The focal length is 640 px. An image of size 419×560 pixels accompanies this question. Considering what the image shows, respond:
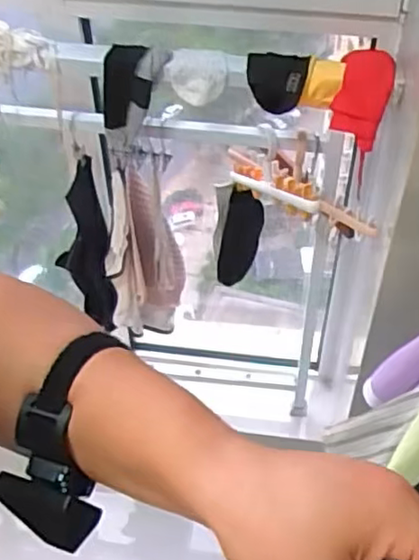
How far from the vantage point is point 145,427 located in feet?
1.17

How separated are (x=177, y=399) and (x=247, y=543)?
0.09 metres

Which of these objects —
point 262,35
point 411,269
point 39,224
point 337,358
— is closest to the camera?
point 411,269

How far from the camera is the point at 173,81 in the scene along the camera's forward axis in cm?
95.2

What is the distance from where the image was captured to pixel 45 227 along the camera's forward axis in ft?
4.17

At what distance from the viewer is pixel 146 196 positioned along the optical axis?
1.22 metres

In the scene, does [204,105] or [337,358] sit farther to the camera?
[337,358]

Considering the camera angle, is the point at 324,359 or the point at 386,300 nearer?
the point at 386,300

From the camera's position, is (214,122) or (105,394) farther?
(214,122)

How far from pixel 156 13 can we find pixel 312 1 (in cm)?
25.6

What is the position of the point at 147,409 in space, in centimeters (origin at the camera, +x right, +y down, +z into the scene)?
(-3.4, 7.2, 36.3)

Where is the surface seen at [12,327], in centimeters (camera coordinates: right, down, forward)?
(-12.6, 3.0, 41.9)

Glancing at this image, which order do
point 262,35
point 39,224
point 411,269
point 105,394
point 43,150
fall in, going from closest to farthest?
point 105,394 < point 411,269 < point 262,35 < point 43,150 < point 39,224

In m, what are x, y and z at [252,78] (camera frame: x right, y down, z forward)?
(0.065, -0.306, 0.945)

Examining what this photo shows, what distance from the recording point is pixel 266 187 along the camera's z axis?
105.8 cm

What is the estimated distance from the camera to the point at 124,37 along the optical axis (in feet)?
3.50

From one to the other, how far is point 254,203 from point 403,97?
1.240ft

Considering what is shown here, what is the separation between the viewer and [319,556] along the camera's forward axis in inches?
11.62

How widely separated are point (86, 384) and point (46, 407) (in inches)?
1.16

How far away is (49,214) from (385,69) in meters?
0.69

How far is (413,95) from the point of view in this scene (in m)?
0.92

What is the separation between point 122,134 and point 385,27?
1.460ft

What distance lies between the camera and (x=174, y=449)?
1.125 ft
